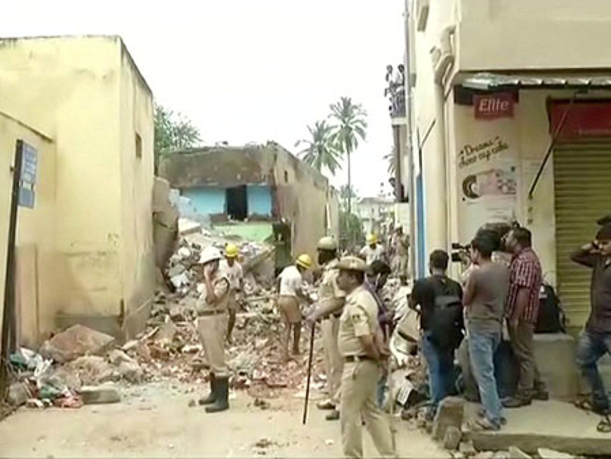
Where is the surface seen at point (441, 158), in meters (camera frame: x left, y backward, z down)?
(-1.51, -10.05, -0.78)

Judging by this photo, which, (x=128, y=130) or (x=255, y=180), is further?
(x=255, y=180)

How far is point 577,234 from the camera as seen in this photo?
31.4 ft

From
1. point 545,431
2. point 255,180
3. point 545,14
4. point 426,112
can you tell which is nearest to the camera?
point 545,431

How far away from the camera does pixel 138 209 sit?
15893 millimetres

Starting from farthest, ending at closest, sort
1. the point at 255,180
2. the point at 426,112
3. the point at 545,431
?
the point at 255,180, the point at 426,112, the point at 545,431

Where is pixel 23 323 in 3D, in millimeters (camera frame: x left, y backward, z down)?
(3812, -12062, 1271)

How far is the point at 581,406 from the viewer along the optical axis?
8183 mm

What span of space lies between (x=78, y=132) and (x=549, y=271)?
25.6 ft

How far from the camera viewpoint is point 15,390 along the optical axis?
9.79 metres

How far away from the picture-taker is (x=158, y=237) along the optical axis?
1825 cm

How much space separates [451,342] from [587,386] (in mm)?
1500

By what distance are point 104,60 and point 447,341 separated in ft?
26.8

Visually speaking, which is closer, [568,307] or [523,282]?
[523,282]

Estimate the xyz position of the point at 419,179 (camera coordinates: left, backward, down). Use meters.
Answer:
(-1.81, -14.35, -0.80)

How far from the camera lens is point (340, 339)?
22.1 feet

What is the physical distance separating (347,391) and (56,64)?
360 inches

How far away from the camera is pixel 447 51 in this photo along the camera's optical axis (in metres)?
9.04

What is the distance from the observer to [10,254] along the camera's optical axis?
9.28 metres

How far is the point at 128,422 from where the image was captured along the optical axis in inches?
352

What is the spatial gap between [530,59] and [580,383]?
3.09 metres

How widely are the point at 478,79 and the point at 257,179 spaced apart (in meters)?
20.2
